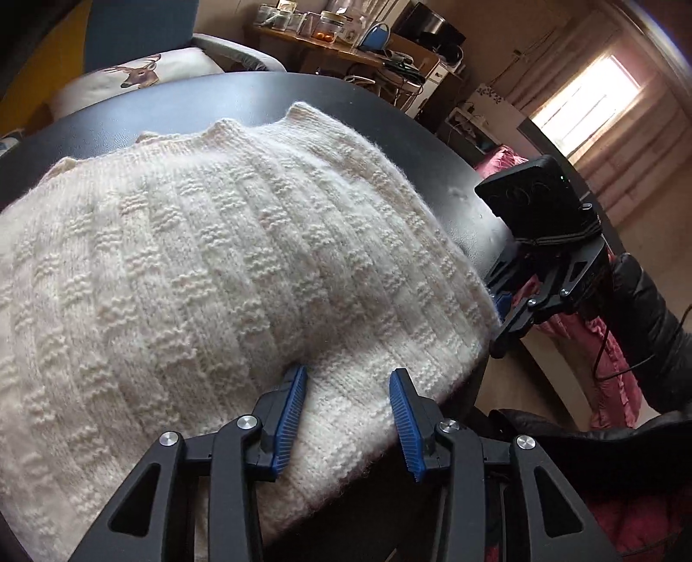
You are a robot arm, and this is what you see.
### Estimate the camera's range to the spot at column 270, row 375.
Approx. 11.1 cm.

### Estimate the camera's range to the spot at column 539, row 131.
Approx. 157.5 cm.

### Estimate the camera's range to the spot at column 442, row 271.
Approx. 16.3 cm.

### Estimate the camera's range to the spot at column 430, row 473.
Approx. 6.6 cm.

### Estimate the camera's range to the spot at column 205, row 416.
Approx. 9.3 cm.

